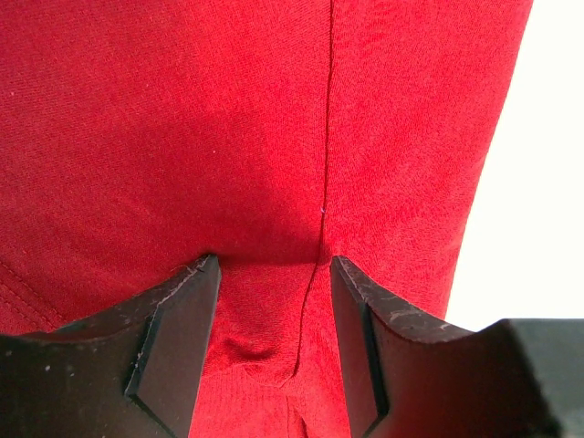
the spot at pixel 472,222 depth estimate: 8 in
estimated depth of the spot at pixel 43,395: 2 in
the spot at pixel 67,68 observed depth: 4 in
